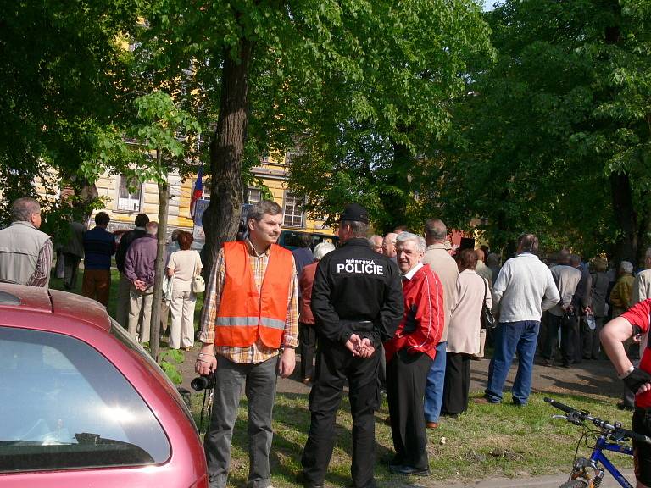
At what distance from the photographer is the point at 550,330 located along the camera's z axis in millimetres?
13211

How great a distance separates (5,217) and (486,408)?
8045mm

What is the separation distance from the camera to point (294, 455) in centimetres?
647

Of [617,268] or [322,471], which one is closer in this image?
[322,471]

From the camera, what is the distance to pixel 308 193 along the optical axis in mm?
29766

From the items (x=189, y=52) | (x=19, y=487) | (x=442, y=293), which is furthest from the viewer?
(x=189, y=52)

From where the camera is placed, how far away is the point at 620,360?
3.77 m

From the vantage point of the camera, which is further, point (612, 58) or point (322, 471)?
point (612, 58)

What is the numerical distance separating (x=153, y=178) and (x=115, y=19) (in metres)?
5.13

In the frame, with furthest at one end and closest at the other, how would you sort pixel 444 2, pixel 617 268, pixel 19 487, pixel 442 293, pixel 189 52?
1. pixel 617 268
2. pixel 444 2
3. pixel 189 52
4. pixel 442 293
5. pixel 19 487

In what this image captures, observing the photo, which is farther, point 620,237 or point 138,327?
point 620,237

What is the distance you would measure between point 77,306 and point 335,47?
1141cm

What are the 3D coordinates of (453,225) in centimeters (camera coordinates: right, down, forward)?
(418, -60, 2456)

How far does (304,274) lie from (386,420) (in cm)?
258

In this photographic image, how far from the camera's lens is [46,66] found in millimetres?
11961

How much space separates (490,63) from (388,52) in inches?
227

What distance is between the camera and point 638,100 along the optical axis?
16516mm

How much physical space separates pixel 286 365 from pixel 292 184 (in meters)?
25.2

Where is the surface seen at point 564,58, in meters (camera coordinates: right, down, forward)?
(5.80, -4.51, 18.17)

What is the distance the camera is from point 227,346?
16.8 ft

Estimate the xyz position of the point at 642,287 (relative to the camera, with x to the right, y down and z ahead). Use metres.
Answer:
(3.91, 0.54, 9.27)

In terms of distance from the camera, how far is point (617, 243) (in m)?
27.5

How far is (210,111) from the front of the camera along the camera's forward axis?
19516mm
